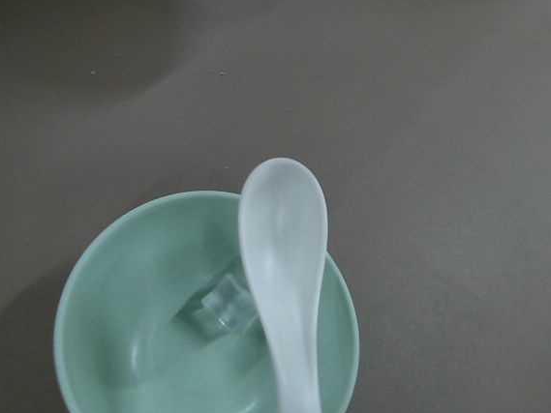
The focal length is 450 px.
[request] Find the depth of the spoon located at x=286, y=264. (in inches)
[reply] Close to 6.7 in.
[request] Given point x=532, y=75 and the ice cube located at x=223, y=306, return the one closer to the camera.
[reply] Closer: the ice cube located at x=223, y=306
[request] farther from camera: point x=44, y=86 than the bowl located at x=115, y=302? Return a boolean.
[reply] true
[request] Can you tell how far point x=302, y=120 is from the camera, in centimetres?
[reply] Estimated at 34.2 cm.
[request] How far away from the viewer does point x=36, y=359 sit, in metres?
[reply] Roughly 0.217 m from the viewpoint.
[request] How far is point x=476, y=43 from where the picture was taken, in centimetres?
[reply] About 45.4 cm from the camera.
